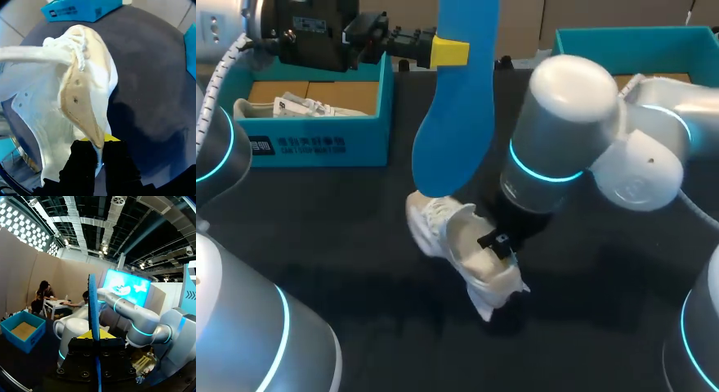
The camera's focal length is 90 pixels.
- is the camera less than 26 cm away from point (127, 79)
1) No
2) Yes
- 2)
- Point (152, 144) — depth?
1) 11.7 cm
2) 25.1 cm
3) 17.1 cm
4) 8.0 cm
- 3)
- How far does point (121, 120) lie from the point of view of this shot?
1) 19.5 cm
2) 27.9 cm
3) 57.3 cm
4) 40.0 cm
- 1)
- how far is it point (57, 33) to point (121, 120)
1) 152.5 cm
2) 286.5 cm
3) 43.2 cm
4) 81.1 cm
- 3)
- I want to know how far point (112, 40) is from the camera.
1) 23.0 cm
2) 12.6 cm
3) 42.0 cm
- 1)
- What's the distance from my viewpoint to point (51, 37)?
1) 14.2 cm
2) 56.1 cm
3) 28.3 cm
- 3)
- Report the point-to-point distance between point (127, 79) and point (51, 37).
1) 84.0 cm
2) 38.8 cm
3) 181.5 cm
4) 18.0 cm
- 2)
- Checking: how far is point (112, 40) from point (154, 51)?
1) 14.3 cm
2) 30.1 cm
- 1)
